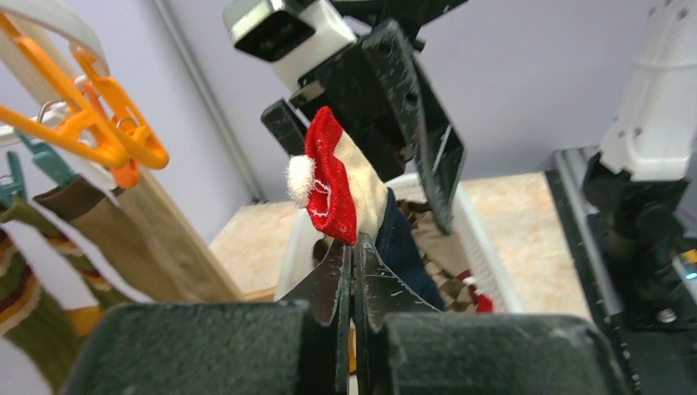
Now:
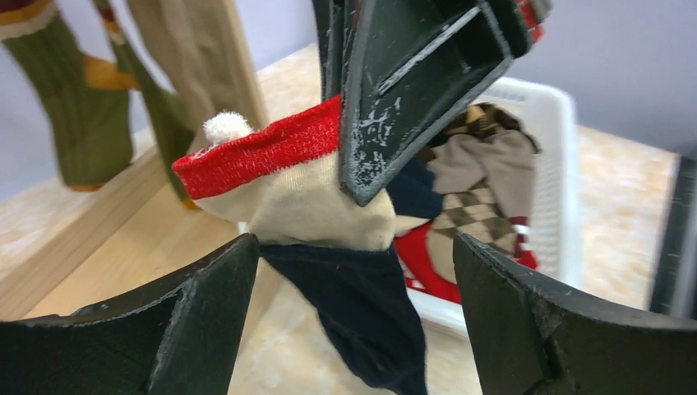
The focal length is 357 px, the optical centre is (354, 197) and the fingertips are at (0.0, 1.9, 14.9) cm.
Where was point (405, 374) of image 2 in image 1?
out of view
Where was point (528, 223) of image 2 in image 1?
[472, 274]
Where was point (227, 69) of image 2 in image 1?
[202, 270]
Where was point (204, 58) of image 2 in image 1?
[185, 271]
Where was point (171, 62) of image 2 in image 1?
[159, 287]
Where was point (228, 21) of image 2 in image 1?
[192, 236]
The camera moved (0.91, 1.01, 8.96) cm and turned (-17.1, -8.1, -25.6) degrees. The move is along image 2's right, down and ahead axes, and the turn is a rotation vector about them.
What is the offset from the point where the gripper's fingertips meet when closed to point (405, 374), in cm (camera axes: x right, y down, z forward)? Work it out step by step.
Match in image 1: out of view, so can't triangulate
Depth by eye ≈ 15.5 cm
Right of the camera = (x - centre x) × depth / focal length = (405 - 354) × 15.5 / 357 = 2.2 cm
Down from the camera = (y - centre y) × depth / focal length = (374 - 197) × 15.5 / 357 = 7.7 cm
Offset = (right, down, depth) - fingertips = (2.2, 7.7, 15.5) - (0.0, 1.9, 14.9) = (2.2, 5.8, 0.6) cm
Between the fingers? no
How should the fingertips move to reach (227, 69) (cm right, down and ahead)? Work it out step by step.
Match in image 1: (202, 270)
Lens distortion: small
With the camera's turn undone = (202, 270) rotated by (17.1, 8.1, 25.6) degrees = (264, 106)
Disparity in x = 264 - 227 = 37 px
Pixels from centre = 264 - 354 = -90 px
Depth = (focal length × move right - pixels from centre × move ahead) / disparity = (357 × 0.91 - (-90) × 8.96) / 37 = (324.87 - (-806.4)) / 37 = 1131.27 / 37 = 30.6 cm
Right of the camera ≈ -11.0 cm
Down from the camera ≈ -11.0 cm
Offset = (right, down, depth) - fingertips = (-11.0, -11.0, 30.6) - (0.0, 1.9, 14.9) = (-11.0, -12.9, 15.7) cm
Between the fingers? no
